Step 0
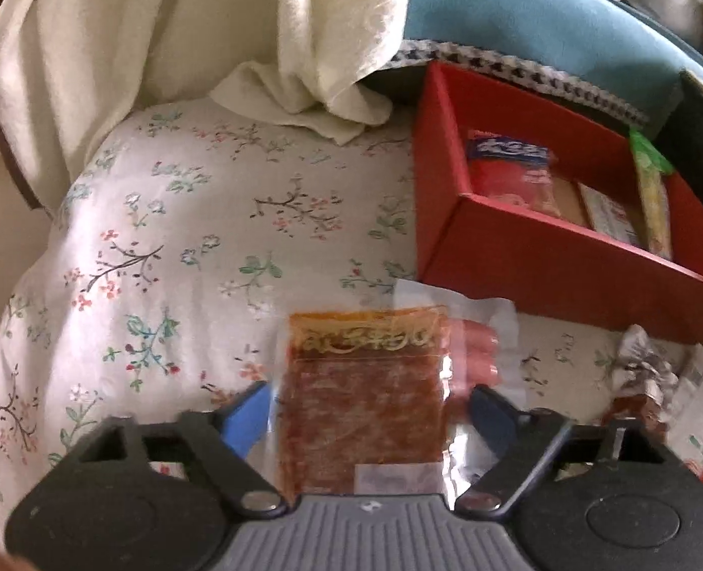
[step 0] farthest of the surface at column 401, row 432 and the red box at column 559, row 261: The red box at column 559, row 261
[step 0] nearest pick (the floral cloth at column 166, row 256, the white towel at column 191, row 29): The floral cloth
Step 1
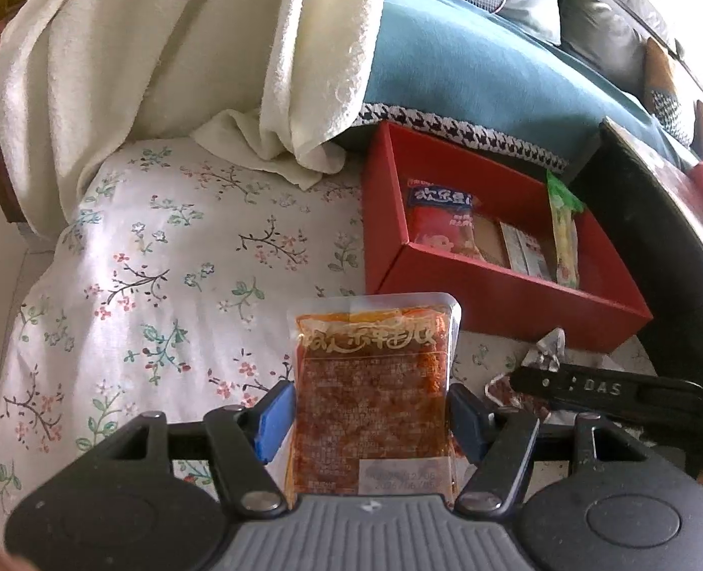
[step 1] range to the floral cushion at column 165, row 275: 237 mm
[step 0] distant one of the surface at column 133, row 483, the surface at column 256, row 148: The surface at column 256, row 148
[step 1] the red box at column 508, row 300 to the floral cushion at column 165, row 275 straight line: 250 mm
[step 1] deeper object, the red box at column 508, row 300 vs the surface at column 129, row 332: The red box at column 508, row 300
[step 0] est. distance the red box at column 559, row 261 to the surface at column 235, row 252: 172 mm
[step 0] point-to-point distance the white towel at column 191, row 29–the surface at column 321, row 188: 177 mm
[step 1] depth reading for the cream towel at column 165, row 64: 260 mm
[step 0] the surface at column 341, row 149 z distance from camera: 266 mm
